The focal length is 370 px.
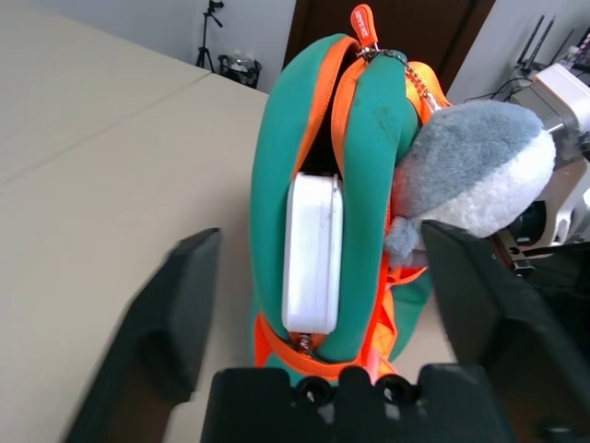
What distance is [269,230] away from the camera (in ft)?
0.637

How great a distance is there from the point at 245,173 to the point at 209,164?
5.0cm

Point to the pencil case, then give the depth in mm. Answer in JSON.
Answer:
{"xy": [312, 254], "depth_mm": 184}

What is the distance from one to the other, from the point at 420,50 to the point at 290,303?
201.8 cm

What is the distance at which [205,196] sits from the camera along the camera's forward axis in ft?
1.457

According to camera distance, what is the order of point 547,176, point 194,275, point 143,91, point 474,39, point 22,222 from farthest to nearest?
point 474,39
point 143,91
point 22,222
point 547,176
point 194,275

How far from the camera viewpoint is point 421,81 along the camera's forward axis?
21.9cm

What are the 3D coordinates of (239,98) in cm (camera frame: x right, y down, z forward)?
(-10.6, -24.1, 68.4)

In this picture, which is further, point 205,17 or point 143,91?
point 205,17

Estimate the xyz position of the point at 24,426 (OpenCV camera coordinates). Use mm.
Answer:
(-170, 126, 228)

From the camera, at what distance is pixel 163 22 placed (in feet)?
6.525

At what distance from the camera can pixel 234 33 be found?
7.263ft

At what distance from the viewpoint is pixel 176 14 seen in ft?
6.756

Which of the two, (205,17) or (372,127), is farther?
(205,17)

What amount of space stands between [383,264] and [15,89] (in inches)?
21.64

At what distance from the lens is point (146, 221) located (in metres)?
0.383

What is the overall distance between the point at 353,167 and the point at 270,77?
2.287m

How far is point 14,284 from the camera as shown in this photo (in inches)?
11.39
